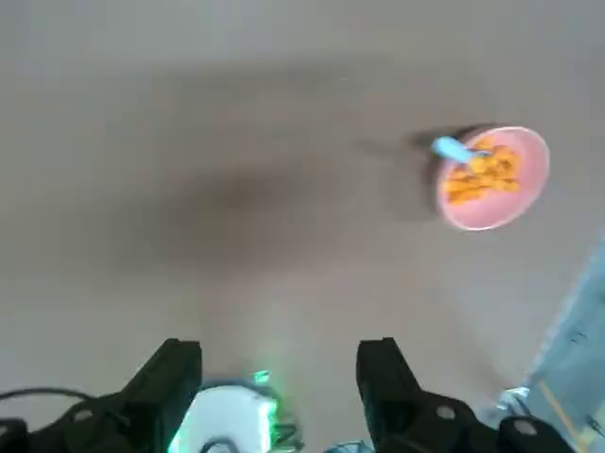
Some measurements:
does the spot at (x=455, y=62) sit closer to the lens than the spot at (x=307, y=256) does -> Yes.
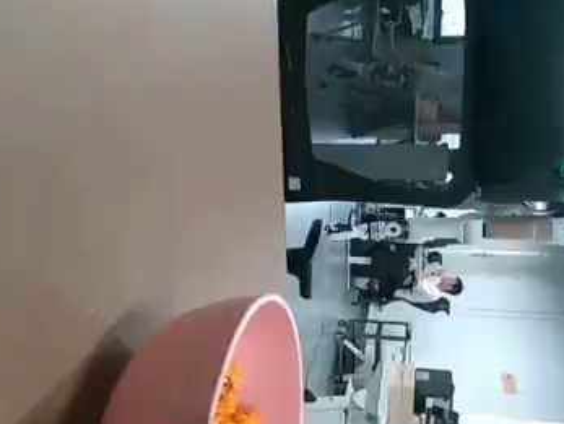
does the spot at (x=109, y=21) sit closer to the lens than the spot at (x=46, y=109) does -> No.
